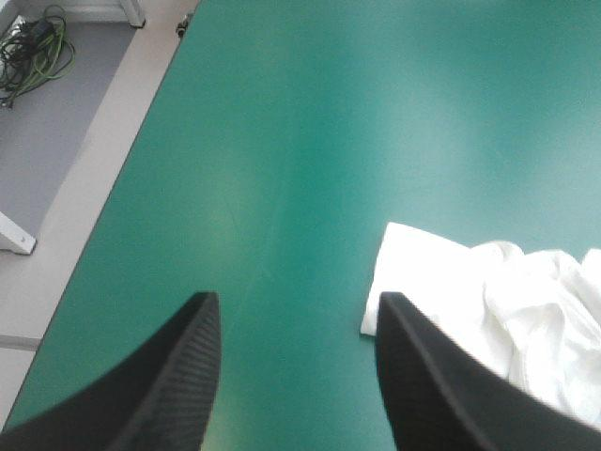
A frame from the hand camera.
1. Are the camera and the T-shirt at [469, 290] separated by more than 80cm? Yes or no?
no
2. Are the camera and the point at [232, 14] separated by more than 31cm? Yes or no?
yes
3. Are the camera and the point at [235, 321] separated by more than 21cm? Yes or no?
yes
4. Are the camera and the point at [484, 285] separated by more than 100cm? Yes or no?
no
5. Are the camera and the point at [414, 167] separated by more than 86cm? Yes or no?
no
